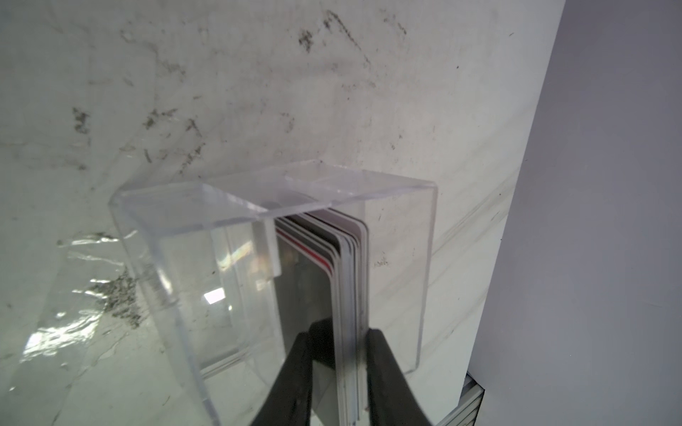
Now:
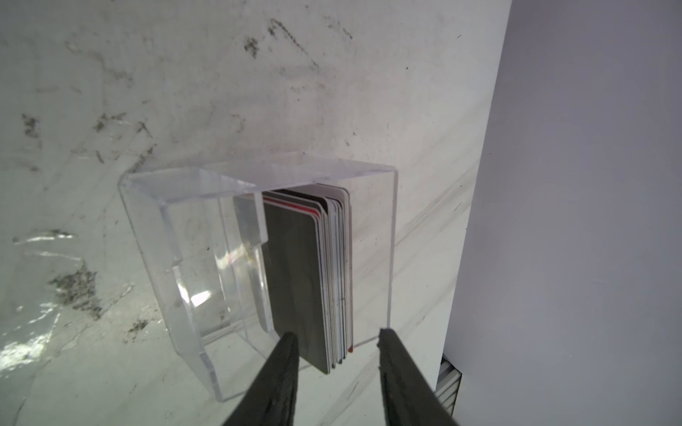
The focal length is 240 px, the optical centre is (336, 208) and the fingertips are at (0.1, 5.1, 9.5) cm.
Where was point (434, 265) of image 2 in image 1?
[467, 276]
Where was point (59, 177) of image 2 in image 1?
[106, 176]
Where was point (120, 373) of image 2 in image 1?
[155, 384]
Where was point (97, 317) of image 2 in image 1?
[136, 326]
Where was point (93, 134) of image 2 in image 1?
[142, 131]
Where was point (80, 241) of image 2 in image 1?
[124, 245]
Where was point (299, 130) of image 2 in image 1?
[347, 131]
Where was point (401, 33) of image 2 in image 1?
[455, 29]
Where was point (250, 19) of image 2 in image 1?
[306, 10]
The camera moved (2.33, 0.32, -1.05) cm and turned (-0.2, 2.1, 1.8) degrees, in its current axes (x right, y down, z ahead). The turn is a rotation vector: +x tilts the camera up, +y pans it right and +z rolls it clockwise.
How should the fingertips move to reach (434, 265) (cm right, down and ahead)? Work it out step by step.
Same point in image 1: (467, 276)
Lens distortion: small
Corrected for the turn = (467, 276) rotated by (0.2, -2.1, -1.8) degrees = (458, 270)
Disparity in x = 458 − 434 = 24 px
Pixels from centre = 458 − 336 = 122 px
Depth = (focal length × move right − pixels from centre × move ahead) ÷ disparity = (240 × 2.33 − 122 × (-1.05)) ÷ 24 = (559.2 − (-128.1)) ÷ 24 = 687.3 ÷ 24 = 28.6 cm
Right of the camera ≈ 11.7 cm
Down from the camera ≈ 6.3 cm
From the fingertips = (right, down, depth) − fingertips = (11.7, 6.3, 28.6) − (0.1, 5.1, 9.5) = (11.6, 1.2, 19.1) cm
If I closed now, would that point be between the fingertips? no
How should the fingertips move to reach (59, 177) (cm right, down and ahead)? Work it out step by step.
Same point in image 1: (106, 176)
Lens distortion: small
Corrected for the turn = (106, 176) rotated by (0.2, -2.1, -1.8) degrees = (87, 182)
Disparity in x = 87 − 59 = 28 px
Pixels from centre = 87 − 336 = -249 px
Depth = (focal length × move right − pixels from centre × move ahead) ÷ disparity = (240 × 2.33 − (-249) × (-1.05)) ÷ 28 = (559.2 − 261.45) ÷ 28 = 297.75 ÷ 28 = 10.6 cm
Right of the camera = (x − centre x) × depth ÷ focal length = (59 − 336) × 10.6 ÷ 240 = -12.2 cm
Down from the camera = (y − centre y) × depth ÷ focal length = (177 − 208) × 10.6 ÷ 240 = -1.4 cm
From the fingertips = (right, down, depth) − fingertips = (-12.2, -1.4, 10.6) − (0.1, 5.1, 9.5) = (-12.3, -6.5, 1.1) cm
If I closed now, would that point be between the fingertips? no
